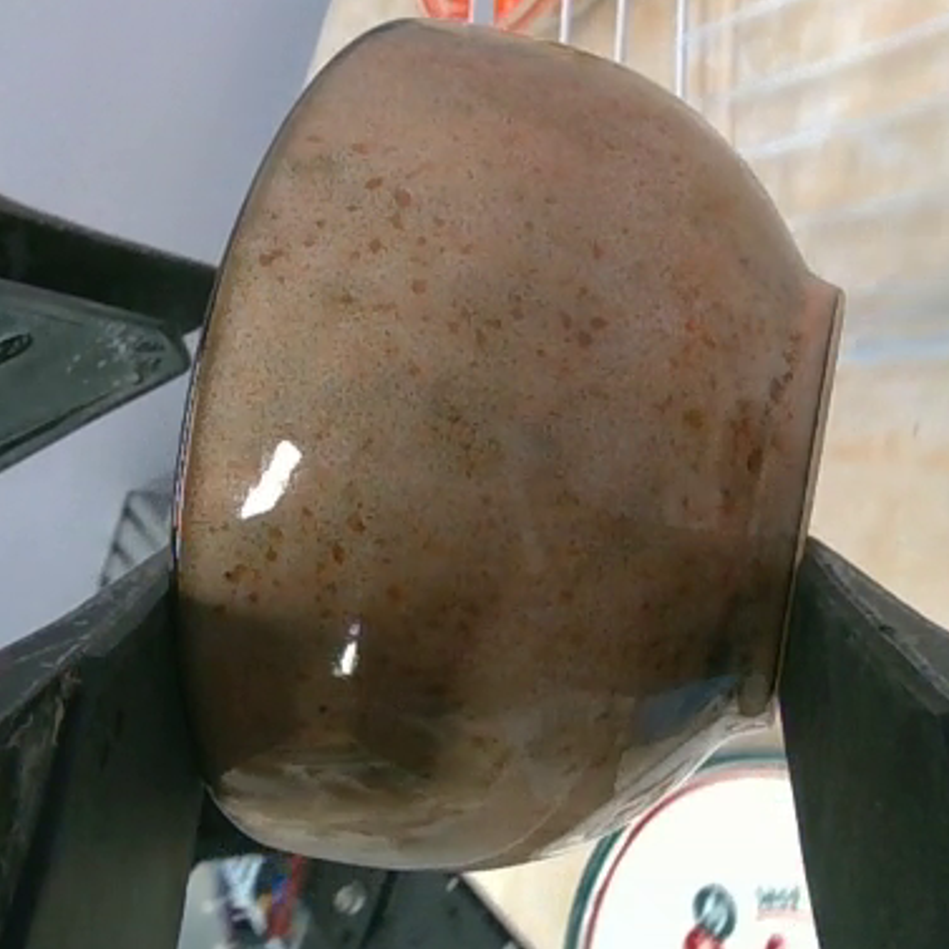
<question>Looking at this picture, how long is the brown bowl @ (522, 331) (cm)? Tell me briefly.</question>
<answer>The longest visible dimension of the brown bowl @ (522, 331) is 10.1 cm.</answer>
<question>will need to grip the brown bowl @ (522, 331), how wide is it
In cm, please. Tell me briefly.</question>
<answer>A grasp on the brown bowl @ (522, 331) requires a jaw opening of about 7.0 cm.</answer>
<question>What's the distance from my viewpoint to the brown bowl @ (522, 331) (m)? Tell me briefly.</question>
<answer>From the lens, the brown bowl @ (522, 331) is about 0.114 m away.</answer>
